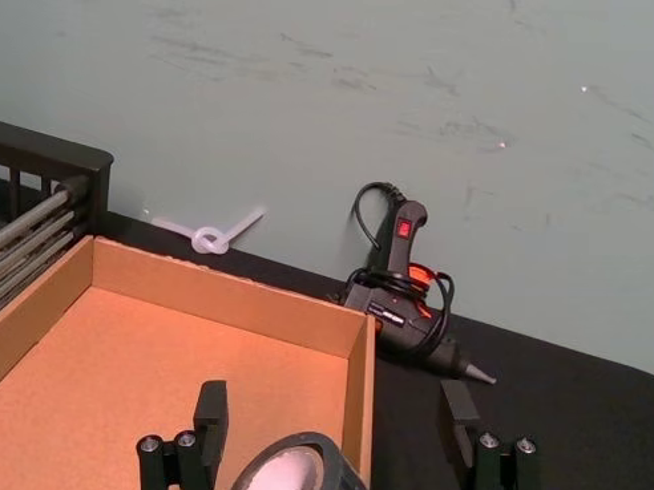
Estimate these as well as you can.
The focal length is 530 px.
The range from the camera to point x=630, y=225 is 0.39 m.
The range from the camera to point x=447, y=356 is 0.36 m.
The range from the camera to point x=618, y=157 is 0.37 m.
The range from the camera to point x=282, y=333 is 0.36 m.
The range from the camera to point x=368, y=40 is 0.36 m.
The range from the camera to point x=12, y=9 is 0.39 m.
